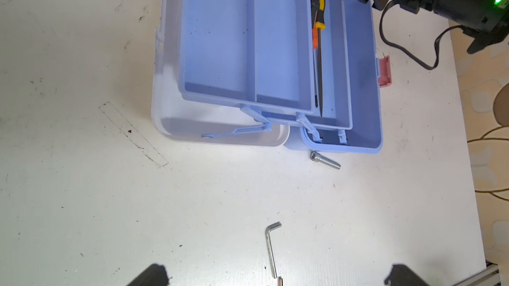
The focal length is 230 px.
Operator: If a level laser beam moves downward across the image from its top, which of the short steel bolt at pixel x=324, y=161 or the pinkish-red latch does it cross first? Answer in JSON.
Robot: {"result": "the pinkish-red latch"}
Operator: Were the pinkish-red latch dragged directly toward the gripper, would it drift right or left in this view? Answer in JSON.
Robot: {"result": "left"}
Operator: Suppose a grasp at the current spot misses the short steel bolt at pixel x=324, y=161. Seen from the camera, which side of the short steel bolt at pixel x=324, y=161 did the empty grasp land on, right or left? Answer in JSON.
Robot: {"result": "left"}
